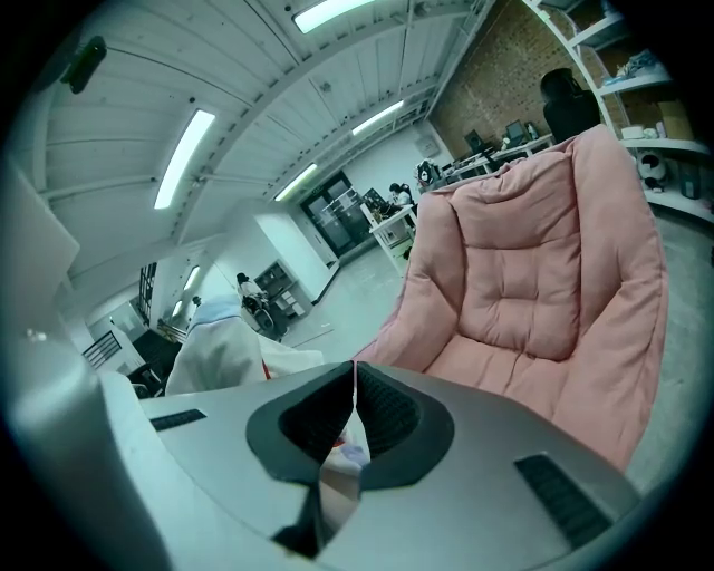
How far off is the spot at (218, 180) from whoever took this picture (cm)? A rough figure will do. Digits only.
200
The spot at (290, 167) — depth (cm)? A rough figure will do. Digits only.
335
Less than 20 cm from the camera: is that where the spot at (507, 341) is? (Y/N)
N
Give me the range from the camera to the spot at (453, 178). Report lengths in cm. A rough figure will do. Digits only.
374
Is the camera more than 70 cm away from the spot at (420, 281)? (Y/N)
N
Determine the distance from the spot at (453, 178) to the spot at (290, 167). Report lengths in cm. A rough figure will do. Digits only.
413
